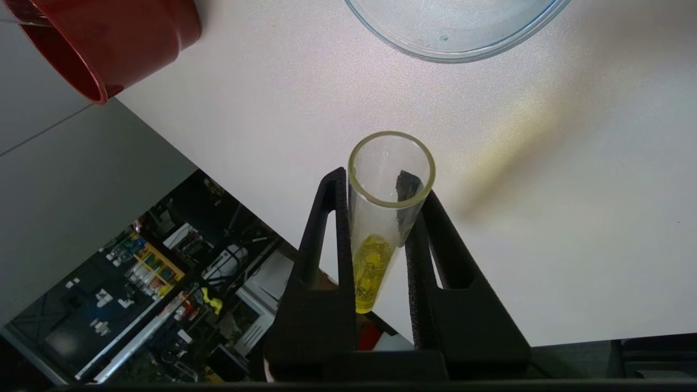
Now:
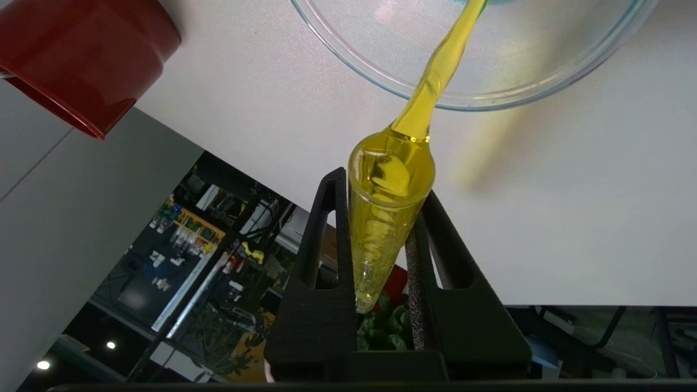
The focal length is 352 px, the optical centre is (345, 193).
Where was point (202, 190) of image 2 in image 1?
[170, 231]
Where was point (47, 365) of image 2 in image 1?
out of view
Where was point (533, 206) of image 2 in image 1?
[507, 215]
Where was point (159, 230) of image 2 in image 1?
[115, 262]
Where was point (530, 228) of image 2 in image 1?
[502, 243]
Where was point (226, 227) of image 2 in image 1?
[188, 268]
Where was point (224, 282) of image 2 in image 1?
[172, 331]
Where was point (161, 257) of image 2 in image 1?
[108, 296]
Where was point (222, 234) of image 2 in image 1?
[181, 275]
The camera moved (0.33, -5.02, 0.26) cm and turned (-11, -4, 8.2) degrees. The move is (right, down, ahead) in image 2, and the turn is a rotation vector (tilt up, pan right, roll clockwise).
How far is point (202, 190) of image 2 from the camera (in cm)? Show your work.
In image 1: (170, 231)
Lens distortion: small
With the camera's turn undone = (170, 231) rotated by (11, 4, -8.2) degrees = (203, 185)
Parallax in y = 185 - 190 = -5 px, too small to triangulate
Depth ≈ 280.7 cm
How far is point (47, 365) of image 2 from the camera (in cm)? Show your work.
In image 1: out of view, so can't triangulate
Depth ≈ 359.1 cm
